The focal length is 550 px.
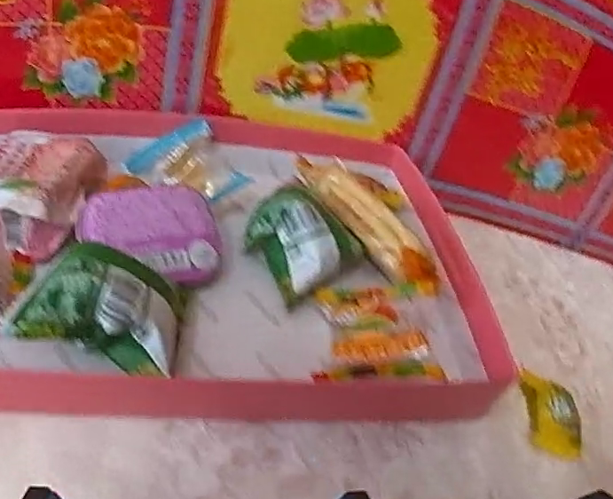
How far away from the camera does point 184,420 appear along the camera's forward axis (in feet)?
0.606

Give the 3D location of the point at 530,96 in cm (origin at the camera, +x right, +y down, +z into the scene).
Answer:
(13.8, -9.7, 30.5)

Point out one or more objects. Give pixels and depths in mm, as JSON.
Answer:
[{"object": "shallow pink tray", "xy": [129, 394], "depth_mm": 165}, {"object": "purple tin", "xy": [148, 230], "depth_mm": 219}]

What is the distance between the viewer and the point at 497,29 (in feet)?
0.910

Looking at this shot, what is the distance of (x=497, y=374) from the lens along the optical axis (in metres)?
0.217

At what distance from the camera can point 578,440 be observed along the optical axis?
8.65 inches

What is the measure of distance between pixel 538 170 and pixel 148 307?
0.275 meters

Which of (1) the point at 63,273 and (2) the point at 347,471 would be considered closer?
(1) the point at 63,273

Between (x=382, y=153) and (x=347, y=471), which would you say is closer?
(x=347, y=471)

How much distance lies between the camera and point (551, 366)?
0.270 metres

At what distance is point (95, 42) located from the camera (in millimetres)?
261

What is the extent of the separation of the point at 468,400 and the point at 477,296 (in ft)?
0.174

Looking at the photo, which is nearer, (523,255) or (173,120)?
(173,120)

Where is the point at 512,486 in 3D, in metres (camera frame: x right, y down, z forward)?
(0.092, 0.094, 0.205)

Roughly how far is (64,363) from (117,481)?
0.050m

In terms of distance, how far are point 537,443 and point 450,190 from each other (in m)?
0.180

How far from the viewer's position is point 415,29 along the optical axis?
27.8cm

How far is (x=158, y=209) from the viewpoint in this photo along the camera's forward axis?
0.738 ft
